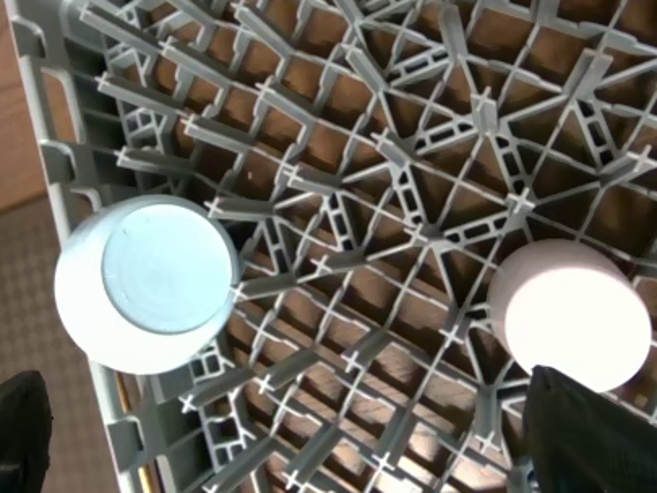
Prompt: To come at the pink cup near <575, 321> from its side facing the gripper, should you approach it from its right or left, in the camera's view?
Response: left

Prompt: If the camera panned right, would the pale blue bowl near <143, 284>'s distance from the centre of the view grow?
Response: yes

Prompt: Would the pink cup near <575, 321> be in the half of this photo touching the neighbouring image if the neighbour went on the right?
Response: yes

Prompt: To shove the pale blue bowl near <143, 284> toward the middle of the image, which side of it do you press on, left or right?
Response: left

